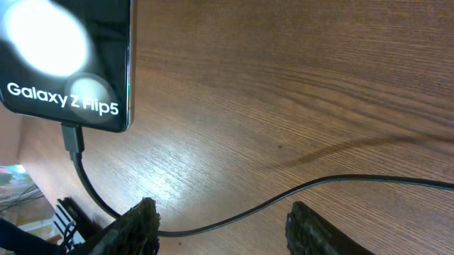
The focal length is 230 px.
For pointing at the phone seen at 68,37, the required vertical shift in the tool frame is up.
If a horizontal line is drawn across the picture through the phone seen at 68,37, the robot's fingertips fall below it.
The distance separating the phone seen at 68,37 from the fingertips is 10.7 cm.
